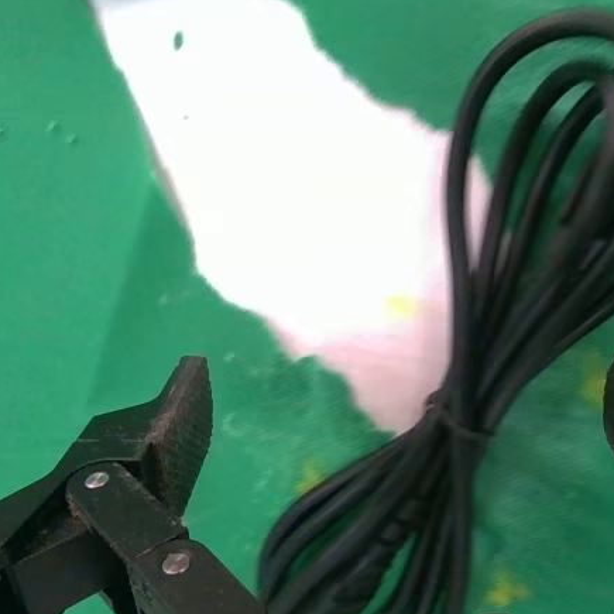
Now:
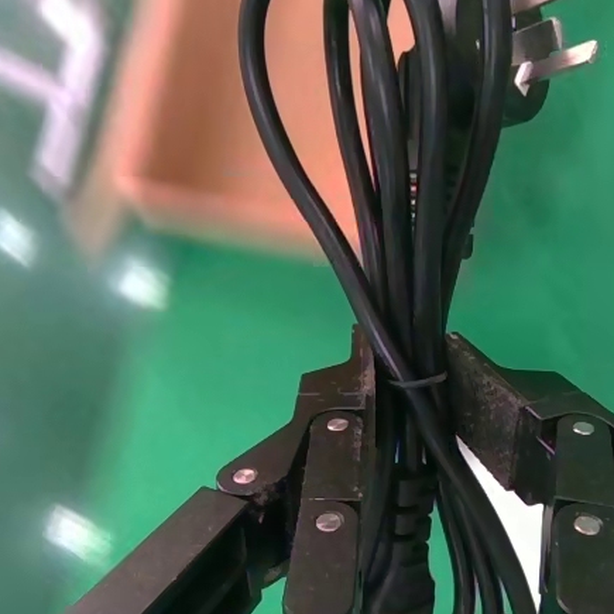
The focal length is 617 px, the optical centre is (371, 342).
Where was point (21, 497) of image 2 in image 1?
out of view
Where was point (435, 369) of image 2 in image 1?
moved
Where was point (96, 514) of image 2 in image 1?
out of view
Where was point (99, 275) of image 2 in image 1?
out of view
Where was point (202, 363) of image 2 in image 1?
out of view
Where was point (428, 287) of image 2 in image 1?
moved
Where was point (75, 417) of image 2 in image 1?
out of view
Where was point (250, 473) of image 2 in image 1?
on the gripper
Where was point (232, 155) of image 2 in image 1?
out of view
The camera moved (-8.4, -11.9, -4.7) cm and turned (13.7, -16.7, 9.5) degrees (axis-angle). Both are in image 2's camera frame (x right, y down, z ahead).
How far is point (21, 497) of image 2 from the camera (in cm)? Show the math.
Same point in image 1: out of view, so can't triangulate
Estimated depth ≈ 44.9 cm
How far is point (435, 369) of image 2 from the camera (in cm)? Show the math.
Same point in image 1: it moved, so can't triangulate
Estimated depth ≈ 14.5 cm
